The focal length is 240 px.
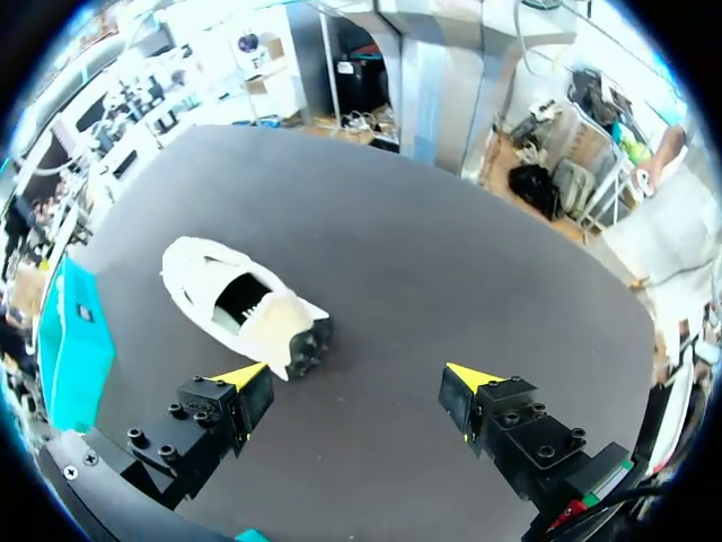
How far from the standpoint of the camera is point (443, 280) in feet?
0.968

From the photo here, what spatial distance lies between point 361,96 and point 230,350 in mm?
2128

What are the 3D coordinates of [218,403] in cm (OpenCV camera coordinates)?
(-4.6, 4.2, 6.1)

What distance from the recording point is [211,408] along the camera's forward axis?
60mm

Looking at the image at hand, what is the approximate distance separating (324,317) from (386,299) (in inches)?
3.08

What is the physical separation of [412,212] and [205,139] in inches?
27.18

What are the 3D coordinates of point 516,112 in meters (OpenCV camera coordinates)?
(1.503, -1.568, 1.490)

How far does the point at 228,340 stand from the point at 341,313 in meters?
0.138

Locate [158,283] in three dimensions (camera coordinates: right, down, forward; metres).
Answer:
(-0.371, 0.013, 0.328)

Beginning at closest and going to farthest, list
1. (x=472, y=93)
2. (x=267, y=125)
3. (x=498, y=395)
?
(x=498, y=395), (x=472, y=93), (x=267, y=125)

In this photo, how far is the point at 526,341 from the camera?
247 mm

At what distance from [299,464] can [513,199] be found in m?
1.772

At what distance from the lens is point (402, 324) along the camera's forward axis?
0.274m

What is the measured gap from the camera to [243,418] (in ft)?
0.243

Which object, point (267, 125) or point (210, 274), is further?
point (267, 125)

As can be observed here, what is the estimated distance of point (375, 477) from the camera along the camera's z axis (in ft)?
0.642

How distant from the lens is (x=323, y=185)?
1.259 feet

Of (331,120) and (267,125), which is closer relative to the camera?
(267,125)

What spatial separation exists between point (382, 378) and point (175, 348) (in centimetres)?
30.9

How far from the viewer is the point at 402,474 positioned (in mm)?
194

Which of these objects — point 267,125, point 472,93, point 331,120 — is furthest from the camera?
point 331,120

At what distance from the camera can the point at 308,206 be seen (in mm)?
366
